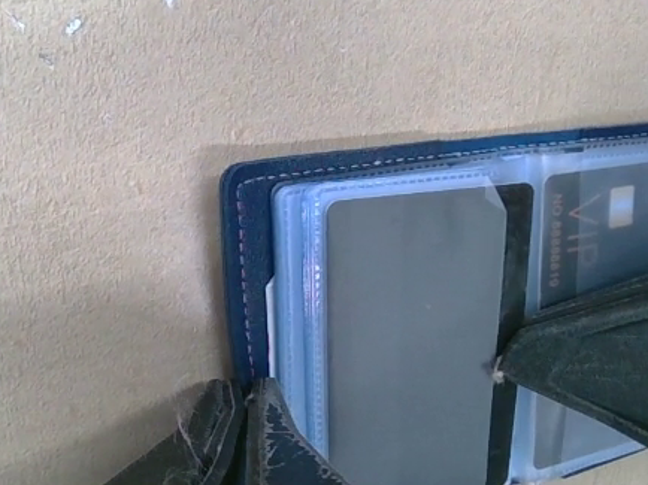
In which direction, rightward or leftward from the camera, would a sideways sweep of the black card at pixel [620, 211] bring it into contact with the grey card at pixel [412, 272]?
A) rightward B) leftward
B
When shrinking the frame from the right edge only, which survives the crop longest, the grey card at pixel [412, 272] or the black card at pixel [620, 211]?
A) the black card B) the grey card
B
